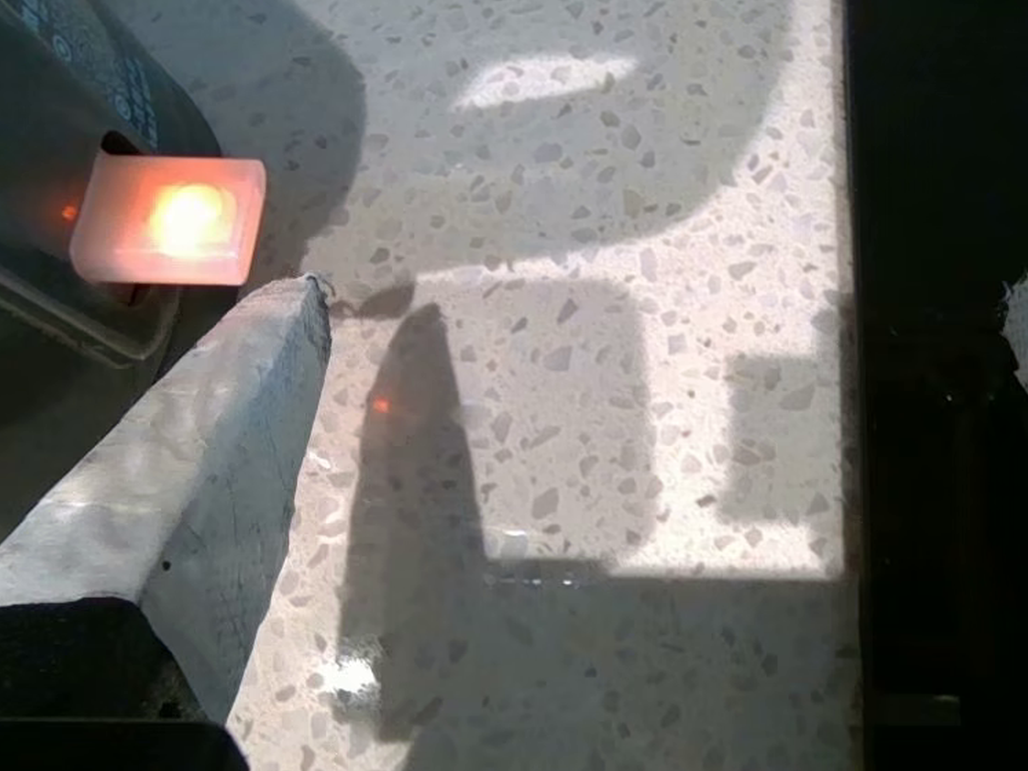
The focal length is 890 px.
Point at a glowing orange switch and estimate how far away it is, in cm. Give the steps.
Location: (165, 230)
Edge pixels: (77, 217), (258, 224)
Size in pixels = sqrt((258 - 77)**2 + (224 - 217)**2) = 181 px
Real size ~ 2.4 cm
Depth = focal length * real size / size in pixels = 890 * 2.4 / 181 = 11.8 cm
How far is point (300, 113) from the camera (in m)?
0.18
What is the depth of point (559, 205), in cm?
16.5
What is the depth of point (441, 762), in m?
0.13
